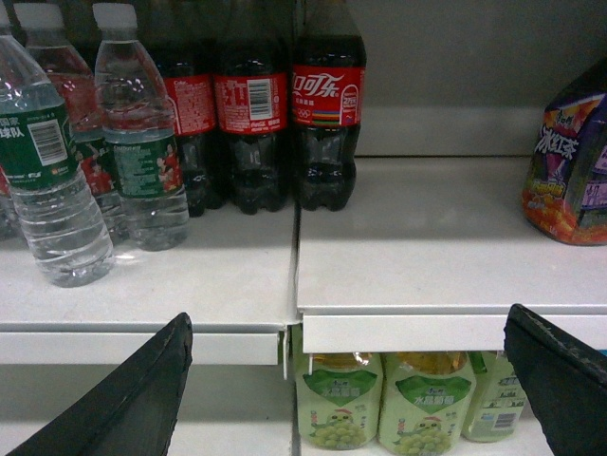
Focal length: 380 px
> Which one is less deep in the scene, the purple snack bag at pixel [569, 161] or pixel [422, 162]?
purple snack bag at pixel [569, 161]
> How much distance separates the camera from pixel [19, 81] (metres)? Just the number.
0.266
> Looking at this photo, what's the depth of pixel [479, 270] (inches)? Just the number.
13.8
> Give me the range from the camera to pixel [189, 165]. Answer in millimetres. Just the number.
415
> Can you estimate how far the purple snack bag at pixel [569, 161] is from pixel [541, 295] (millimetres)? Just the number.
140
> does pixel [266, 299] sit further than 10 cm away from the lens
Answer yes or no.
Yes
